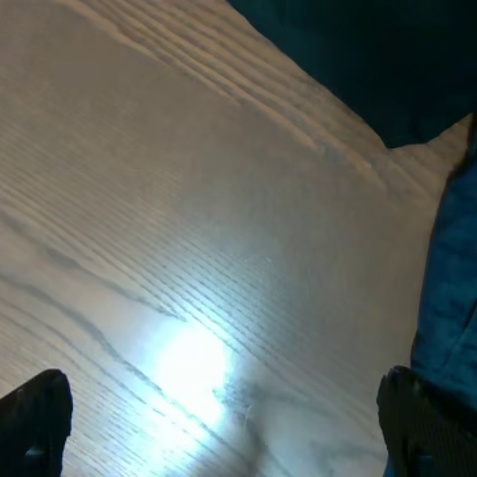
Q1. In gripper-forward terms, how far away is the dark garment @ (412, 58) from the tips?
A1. 260 millimeters.

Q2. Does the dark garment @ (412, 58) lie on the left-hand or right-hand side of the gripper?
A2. Right.

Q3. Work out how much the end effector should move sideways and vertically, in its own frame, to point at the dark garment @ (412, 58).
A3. Right 134 millimeters, up 53 millimeters.

